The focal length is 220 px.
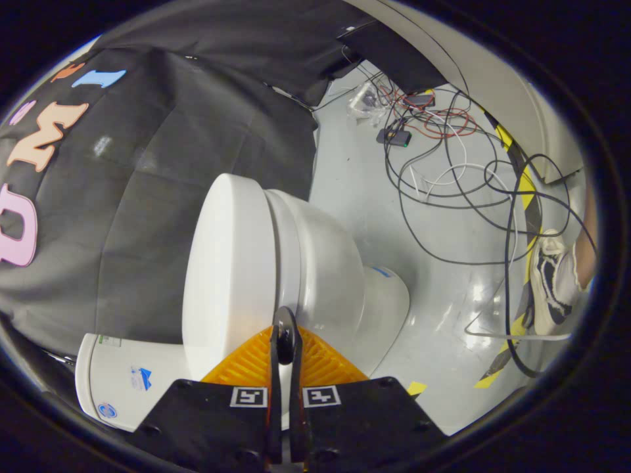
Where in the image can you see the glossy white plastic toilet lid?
(228, 263)

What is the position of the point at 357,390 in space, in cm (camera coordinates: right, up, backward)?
(1.9, -6.8, -6.2)

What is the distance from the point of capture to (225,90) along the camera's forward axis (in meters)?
0.673

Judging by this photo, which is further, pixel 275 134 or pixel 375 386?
pixel 275 134

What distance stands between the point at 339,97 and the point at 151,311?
131.6cm

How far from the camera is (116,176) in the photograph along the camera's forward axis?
1.427ft

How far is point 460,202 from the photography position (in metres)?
0.376

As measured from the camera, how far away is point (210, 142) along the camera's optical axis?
662mm

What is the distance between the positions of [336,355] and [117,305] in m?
0.726

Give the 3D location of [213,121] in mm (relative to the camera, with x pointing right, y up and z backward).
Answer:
(-379, 529, -665)

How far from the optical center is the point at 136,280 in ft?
1.589

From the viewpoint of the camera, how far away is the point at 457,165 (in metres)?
0.385

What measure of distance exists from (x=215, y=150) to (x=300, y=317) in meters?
0.776

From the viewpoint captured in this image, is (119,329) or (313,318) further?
(119,329)

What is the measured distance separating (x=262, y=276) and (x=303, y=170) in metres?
0.879

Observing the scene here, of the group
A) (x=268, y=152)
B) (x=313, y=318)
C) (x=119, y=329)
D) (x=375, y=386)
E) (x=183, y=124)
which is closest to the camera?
(x=375, y=386)

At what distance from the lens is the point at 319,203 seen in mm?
788

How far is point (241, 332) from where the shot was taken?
0.125 meters
